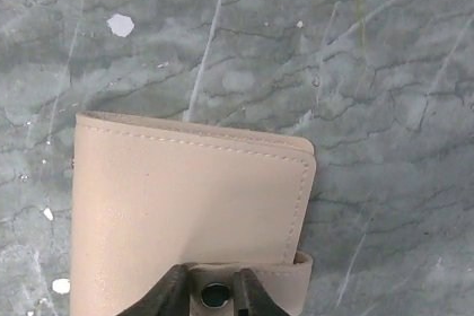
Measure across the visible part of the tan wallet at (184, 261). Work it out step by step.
Physical size ≈ 8.3 cm
Edge pixels: (71, 256), (310, 267)
Apparent size = √((310 - 71)² + (267 - 256)²) = 239 px
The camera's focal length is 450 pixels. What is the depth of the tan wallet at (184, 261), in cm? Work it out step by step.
Distance = focal length × physical size / apparent size = 450 × 8.3 / 239 = 15.6 cm
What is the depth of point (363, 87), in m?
0.146
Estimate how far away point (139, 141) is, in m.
0.137
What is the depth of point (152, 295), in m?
0.118
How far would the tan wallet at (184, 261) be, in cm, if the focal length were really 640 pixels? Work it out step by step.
Distance = focal length × physical size / apparent size = 640 × 8.3 / 239 = 22.2 cm
